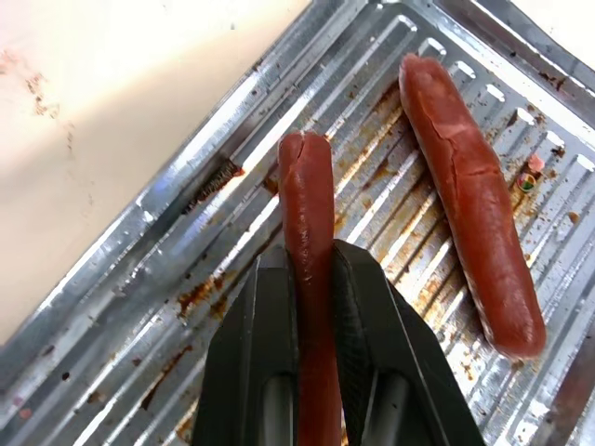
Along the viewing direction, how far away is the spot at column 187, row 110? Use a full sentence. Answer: The distance from the camera to the spot at column 187, row 110 is 0.115 m.
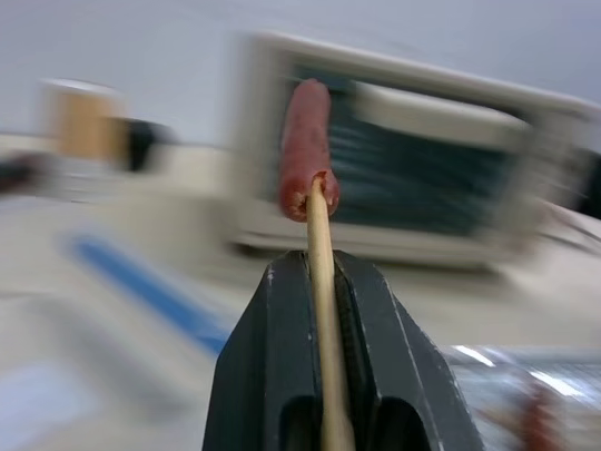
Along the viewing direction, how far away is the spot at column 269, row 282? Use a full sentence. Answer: The distance from the camera to the spot at column 269, row 282 is 0.077 m.
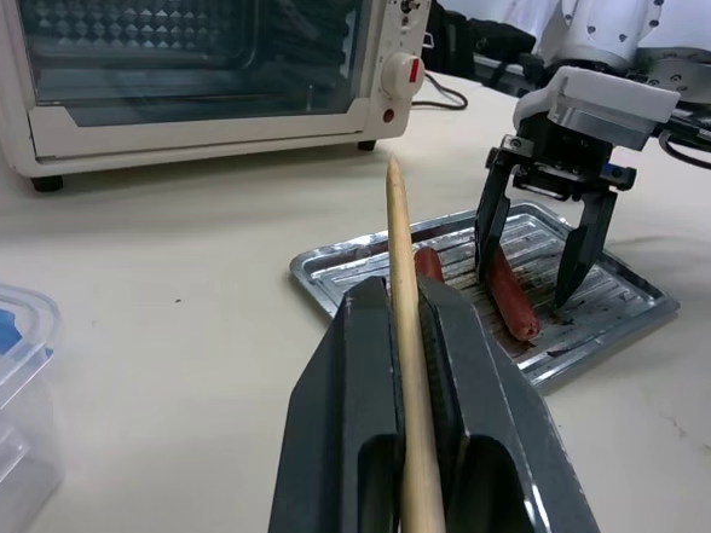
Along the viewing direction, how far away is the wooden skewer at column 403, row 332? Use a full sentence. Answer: The distance from the camera to the wooden skewer at column 403, row 332 is 0.080 m.
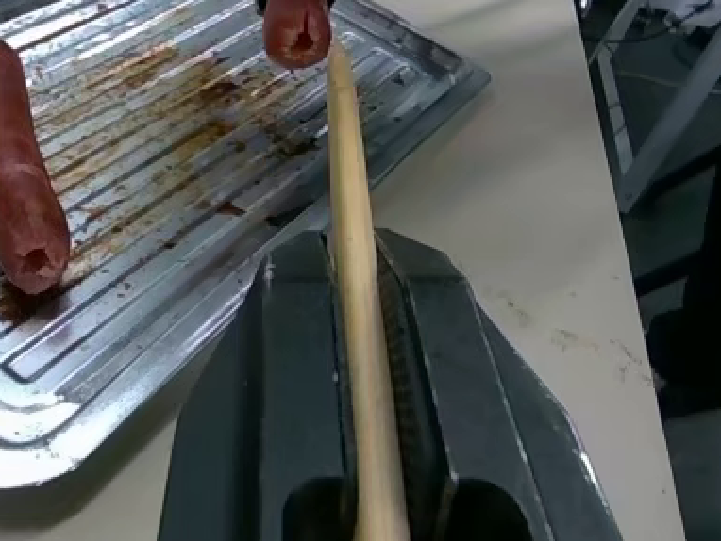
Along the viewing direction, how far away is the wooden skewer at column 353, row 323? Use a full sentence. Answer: The distance from the camera to the wooden skewer at column 353, row 323 is 0.081 m.
